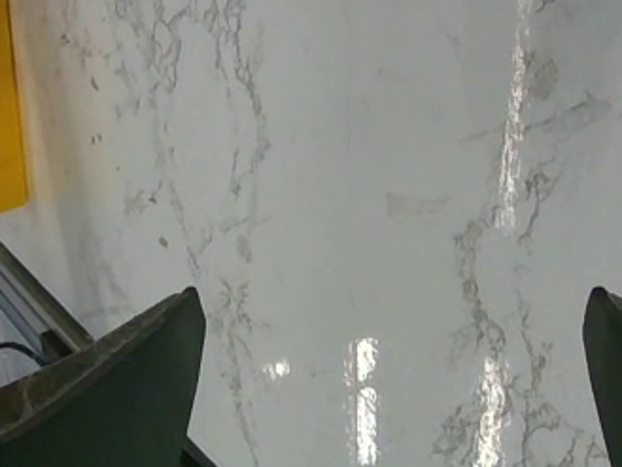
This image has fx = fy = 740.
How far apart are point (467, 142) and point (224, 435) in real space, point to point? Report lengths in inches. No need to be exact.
11 inches or so.
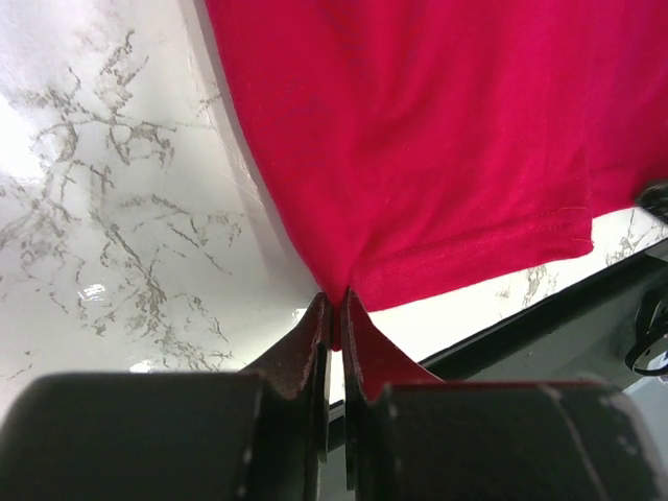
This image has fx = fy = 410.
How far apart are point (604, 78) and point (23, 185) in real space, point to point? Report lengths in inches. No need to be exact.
8 inches or so.
